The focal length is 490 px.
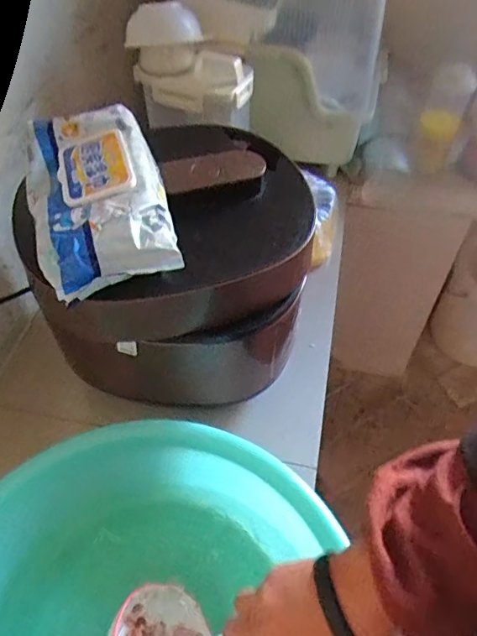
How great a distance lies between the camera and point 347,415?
138.5 centimetres

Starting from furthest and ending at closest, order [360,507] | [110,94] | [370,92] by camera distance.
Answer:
[360,507] → [370,92] → [110,94]

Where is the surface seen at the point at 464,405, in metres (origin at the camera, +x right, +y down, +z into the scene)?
(0.669, 0.259, 1.451)

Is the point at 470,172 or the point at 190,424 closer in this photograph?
the point at 190,424

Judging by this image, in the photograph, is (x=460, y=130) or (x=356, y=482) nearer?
(x=460, y=130)

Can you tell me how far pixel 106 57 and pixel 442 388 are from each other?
1231 millimetres

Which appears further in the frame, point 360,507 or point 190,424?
point 360,507

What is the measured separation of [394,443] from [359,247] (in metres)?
0.592

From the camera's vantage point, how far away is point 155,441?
1.642 ft

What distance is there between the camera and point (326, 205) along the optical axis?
793 mm

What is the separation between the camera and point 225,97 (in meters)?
0.659

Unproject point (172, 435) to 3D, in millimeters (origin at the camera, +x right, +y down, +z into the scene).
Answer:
(-67, 120, 499)

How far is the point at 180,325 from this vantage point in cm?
47.2

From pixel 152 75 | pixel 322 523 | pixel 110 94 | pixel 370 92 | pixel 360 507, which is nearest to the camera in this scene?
pixel 322 523

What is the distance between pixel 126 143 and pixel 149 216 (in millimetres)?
94

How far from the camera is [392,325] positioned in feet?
4.350

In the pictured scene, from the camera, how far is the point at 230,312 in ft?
1.566

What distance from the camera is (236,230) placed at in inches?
18.99

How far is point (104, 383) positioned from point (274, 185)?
0.989 ft

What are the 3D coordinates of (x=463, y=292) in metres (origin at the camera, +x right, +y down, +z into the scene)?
(0.587, -0.067, 1.278)

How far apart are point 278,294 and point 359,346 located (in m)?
0.941

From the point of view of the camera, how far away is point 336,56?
928 mm

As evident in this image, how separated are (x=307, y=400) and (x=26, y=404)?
38.4cm
